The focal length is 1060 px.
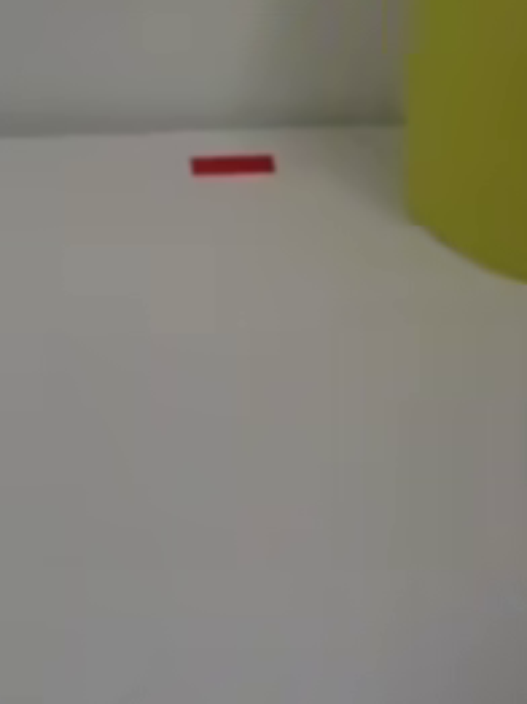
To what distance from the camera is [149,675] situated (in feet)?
1.079

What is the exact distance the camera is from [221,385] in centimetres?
43.7

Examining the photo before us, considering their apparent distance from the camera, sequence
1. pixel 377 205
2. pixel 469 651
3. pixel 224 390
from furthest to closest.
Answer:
pixel 377 205 > pixel 224 390 > pixel 469 651

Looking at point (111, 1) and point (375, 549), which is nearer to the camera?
point (375, 549)

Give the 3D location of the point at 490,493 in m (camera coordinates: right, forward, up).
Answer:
(0.081, 0.397, -0.050)

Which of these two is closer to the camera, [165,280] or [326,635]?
[326,635]

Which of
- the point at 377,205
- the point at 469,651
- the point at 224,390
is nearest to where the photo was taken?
the point at 469,651

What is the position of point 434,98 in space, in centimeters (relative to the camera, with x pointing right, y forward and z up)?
(7.8, 48.2, 11.7)

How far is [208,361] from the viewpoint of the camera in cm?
44.9

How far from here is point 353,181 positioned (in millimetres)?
566

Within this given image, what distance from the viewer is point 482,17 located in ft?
1.413

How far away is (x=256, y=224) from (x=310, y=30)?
0.128m

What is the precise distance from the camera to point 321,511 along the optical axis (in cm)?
38.6

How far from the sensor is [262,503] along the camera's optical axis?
0.388 metres

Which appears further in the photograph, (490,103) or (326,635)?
(490,103)

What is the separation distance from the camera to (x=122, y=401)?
0.427 m

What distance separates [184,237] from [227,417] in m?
0.130

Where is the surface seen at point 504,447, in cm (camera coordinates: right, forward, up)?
(9.0, 41.6, -3.5)

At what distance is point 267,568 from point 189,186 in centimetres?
25.5

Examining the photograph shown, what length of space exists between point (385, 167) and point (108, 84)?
16.3 centimetres

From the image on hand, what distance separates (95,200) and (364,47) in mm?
178

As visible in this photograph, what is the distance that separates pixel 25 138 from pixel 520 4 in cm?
30.0

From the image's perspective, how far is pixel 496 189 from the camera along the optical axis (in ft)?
1.565
